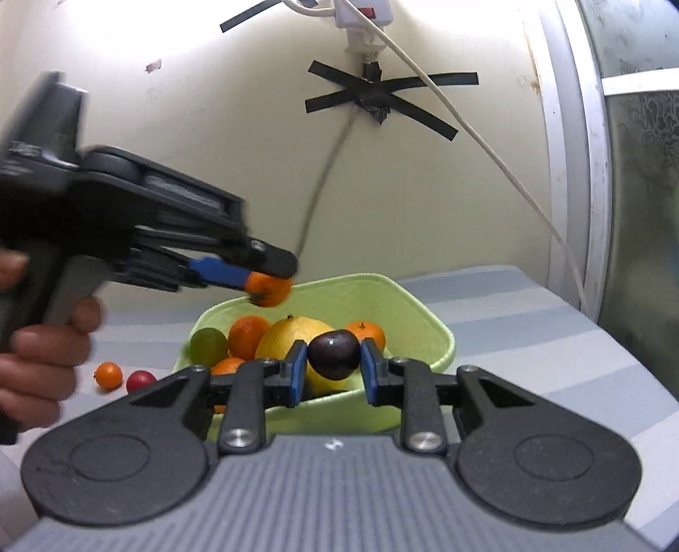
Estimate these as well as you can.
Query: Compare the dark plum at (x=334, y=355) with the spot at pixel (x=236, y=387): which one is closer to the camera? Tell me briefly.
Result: Pretty sure it's the spot at pixel (x=236, y=387).
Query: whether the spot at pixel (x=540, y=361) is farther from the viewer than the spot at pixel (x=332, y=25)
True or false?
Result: false
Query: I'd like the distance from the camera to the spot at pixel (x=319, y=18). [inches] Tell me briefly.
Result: 12.5 inches or so.
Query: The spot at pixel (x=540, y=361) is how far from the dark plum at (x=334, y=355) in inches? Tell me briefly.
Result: 6.7 inches or so.
